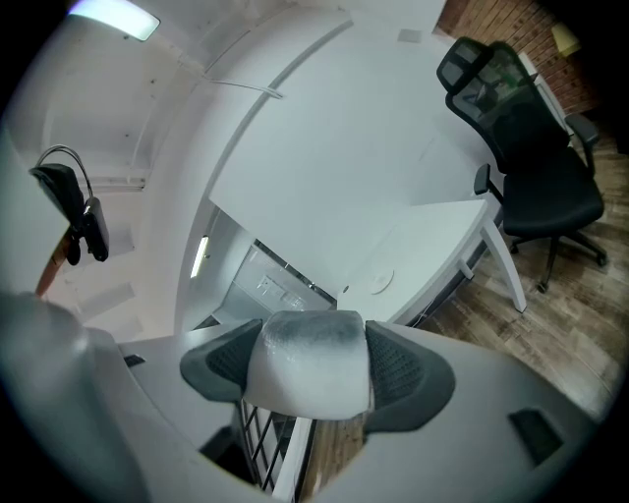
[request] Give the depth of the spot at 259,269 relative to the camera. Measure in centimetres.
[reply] 382.1 cm.
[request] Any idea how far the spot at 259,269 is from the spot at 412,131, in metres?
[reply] 3.977 m.
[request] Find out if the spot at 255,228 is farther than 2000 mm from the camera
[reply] Nope.
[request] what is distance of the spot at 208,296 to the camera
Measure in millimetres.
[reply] 4226 mm.
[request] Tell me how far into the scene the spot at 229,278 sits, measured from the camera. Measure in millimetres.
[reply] 4023 mm.
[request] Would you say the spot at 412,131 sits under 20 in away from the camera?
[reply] Nope.
